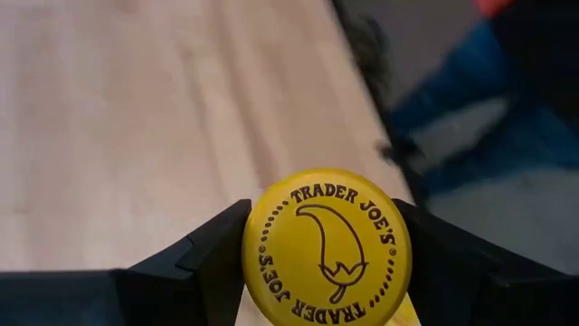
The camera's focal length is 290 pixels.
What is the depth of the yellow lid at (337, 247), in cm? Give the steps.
Real span ≈ 4.7 cm
Edge pixels: (242, 247), (411, 247)
Span in the image = 411 - 242 = 169 px
Depth = focal length × real span / span in the image = 290 × 4.7 / 169 = 8.1 cm
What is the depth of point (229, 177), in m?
0.341
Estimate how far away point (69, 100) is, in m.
0.332
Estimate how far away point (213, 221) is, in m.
0.085
